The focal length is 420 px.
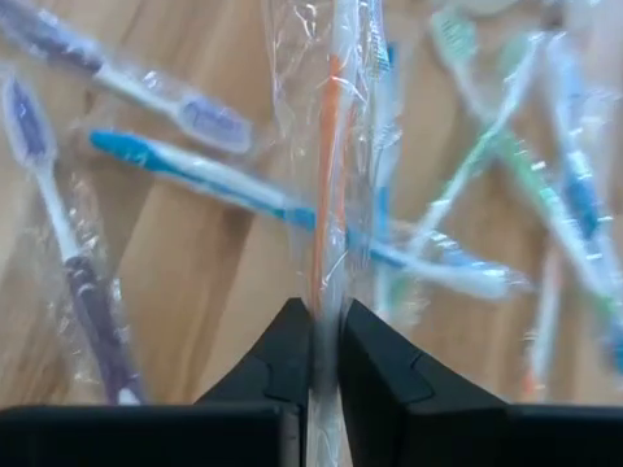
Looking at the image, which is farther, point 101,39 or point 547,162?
point 547,162

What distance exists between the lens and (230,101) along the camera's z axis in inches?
7.15

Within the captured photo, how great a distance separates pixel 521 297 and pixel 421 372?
181 mm

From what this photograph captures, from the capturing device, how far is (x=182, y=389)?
0.503ft

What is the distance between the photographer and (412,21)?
0.230m

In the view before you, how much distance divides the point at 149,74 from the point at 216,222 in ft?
0.220

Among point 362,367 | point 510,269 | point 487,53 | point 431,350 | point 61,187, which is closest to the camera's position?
point 362,367

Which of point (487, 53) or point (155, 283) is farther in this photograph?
point (487, 53)

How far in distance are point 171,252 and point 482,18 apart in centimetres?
22.0

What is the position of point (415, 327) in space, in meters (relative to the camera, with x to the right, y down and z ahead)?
(0.048, 0.044, 0.197)

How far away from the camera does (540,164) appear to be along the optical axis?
0.245 metres

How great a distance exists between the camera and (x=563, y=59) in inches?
9.68

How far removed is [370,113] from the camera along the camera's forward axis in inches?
7.99

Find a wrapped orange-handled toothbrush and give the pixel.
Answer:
(325, 144)

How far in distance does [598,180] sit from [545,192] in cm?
6.3

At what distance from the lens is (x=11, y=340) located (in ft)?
0.444

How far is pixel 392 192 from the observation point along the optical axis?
0.205m

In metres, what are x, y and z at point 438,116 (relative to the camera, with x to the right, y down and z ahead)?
(0.066, -0.062, 0.225)
